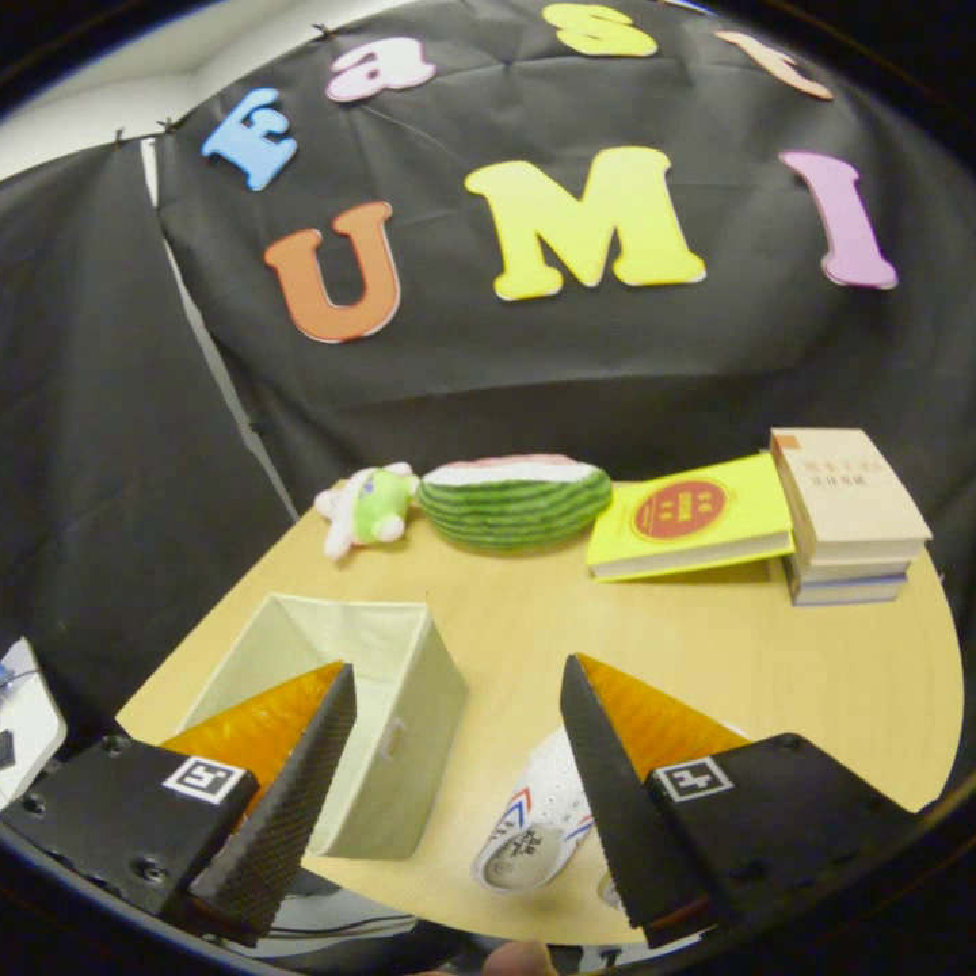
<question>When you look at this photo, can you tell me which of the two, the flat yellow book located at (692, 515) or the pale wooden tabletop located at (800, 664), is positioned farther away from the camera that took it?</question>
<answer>flat yellow book</answer>
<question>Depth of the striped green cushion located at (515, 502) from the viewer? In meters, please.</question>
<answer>0.59</answer>
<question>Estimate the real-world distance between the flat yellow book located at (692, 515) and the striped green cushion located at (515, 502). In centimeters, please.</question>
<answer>24</answer>
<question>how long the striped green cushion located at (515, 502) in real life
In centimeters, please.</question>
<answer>28</answer>
